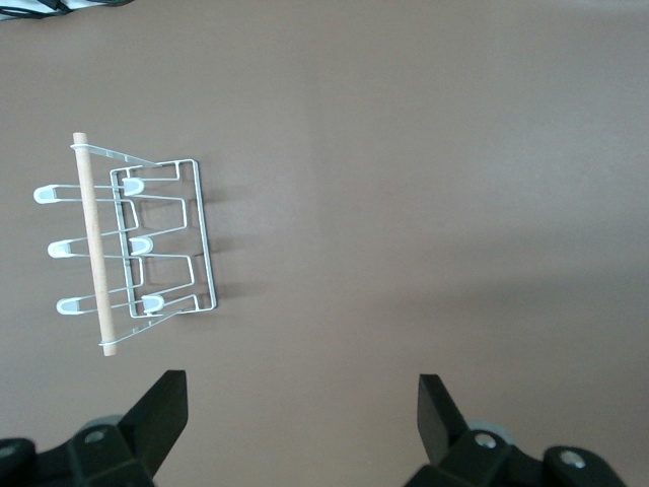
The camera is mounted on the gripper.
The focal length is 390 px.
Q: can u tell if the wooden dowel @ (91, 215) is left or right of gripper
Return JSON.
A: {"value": "left"}
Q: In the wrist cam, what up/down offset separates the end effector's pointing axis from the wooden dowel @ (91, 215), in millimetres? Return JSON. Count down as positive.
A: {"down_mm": -74}
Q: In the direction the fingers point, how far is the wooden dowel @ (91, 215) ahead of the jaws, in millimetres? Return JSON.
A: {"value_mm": 270}
